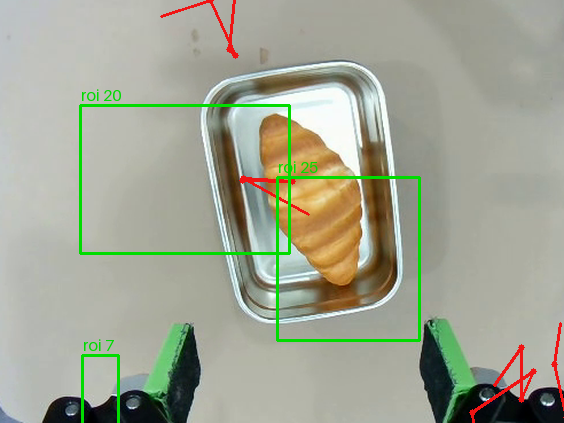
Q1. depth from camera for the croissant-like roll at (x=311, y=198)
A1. 29.6 centimetres

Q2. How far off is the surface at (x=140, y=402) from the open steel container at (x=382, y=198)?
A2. 26.4 centimetres

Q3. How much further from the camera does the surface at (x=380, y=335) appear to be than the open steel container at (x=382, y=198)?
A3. 5.1 centimetres

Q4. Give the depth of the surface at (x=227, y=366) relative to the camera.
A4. 38.5 centimetres

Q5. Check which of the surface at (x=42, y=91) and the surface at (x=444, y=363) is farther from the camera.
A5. the surface at (x=42, y=91)

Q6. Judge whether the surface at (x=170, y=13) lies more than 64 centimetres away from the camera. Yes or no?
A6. no

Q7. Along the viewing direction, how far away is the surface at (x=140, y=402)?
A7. 9.1 centimetres

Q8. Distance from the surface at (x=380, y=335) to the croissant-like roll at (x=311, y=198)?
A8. 16.4 centimetres

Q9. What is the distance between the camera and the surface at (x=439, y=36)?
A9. 30.6 centimetres

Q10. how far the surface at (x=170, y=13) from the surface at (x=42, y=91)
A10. 13.6 centimetres

